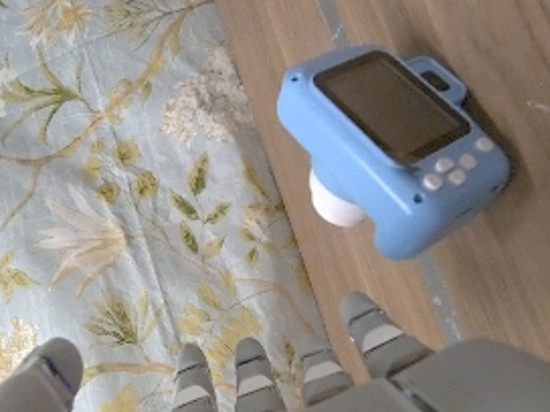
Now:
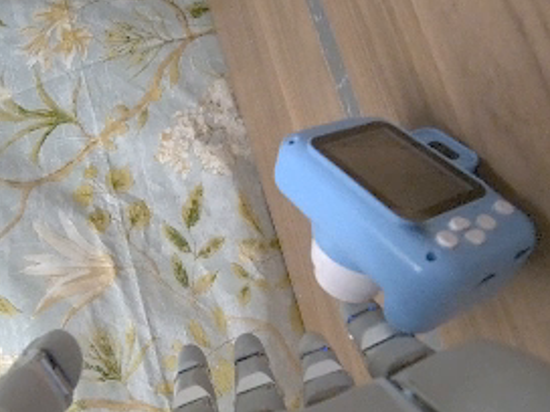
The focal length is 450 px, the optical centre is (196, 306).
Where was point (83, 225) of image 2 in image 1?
[94, 198]
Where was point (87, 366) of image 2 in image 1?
[104, 332]
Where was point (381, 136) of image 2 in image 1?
[378, 68]
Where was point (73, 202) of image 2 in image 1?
[83, 177]
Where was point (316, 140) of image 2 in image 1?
[318, 76]
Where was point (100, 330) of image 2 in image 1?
[114, 297]
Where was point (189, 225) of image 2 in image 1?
[195, 192]
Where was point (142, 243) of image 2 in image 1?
[151, 212]
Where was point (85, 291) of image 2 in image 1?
[99, 261]
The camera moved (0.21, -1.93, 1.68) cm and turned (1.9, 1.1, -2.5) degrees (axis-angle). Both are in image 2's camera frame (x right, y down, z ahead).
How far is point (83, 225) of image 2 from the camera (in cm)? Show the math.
Same point in image 1: (94, 198)
Lens distortion: small, but non-square pixels can throw off triangulation
Depth by eye ≈ 49.8 cm
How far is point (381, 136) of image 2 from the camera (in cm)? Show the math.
Same point in image 1: (378, 68)
Lens distortion: small, but non-square pixels can throw off triangulation
Depth by eye ≈ 15.7 cm
